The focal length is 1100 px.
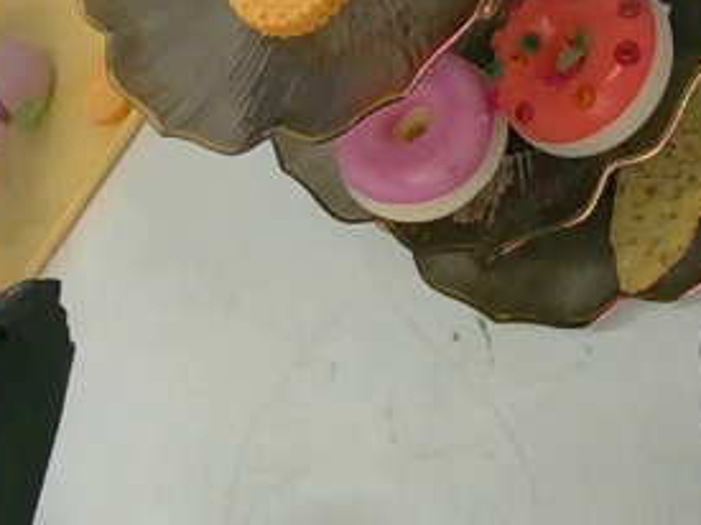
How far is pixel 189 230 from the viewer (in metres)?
0.684

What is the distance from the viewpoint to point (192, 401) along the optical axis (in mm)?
659

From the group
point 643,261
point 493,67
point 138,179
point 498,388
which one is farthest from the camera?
point 138,179

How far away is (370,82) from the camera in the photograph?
301 millimetres

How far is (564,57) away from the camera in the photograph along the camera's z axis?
15.31 inches

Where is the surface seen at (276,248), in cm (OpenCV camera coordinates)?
(-4.2, -0.9, 64.2)

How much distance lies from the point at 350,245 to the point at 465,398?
0.111 m

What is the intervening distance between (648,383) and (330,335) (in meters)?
0.183

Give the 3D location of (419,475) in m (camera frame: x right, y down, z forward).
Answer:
(0.035, 0.106, 0.564)

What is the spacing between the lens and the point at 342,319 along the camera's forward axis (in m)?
0.606

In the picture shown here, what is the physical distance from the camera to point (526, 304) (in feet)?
1.661

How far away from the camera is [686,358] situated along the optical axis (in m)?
0.494

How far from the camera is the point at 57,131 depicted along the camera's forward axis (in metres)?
0.766

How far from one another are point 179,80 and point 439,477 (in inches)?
11.30

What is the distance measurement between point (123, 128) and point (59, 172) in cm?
6.4

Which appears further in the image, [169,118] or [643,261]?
[643,261]

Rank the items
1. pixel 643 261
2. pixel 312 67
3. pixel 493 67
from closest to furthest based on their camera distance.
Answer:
pixel 312 67
pixel 493 67
pixel 643 261

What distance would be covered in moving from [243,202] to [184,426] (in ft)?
0.446

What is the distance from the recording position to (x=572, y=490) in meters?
0.516

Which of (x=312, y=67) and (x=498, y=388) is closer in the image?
(x=312, y=67)

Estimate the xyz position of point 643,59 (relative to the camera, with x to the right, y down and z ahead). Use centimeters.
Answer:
(10.0, -6.9, 36.7)

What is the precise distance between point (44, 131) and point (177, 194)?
0.141 meters
